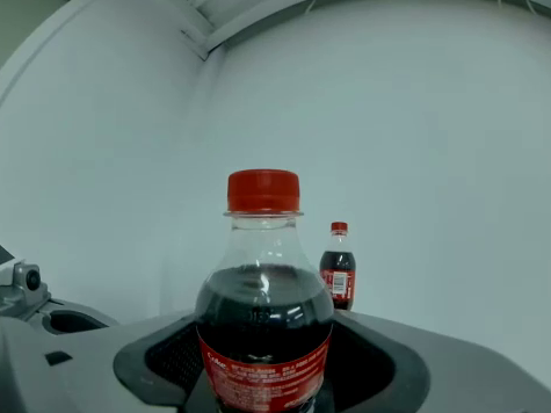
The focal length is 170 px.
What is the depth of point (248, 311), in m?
0.07
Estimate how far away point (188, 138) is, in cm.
88.0
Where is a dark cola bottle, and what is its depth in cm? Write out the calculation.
Pixel: (338, 260)
Edges: (320, 266), (355, 266)
Apparent span = 355 - 320 = 35 px
Real span ~ 5.7 cm
Depth = focal length * real span / apparent span = 170 * 5.7 / 35 = 27.7 cm
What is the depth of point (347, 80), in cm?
52.5
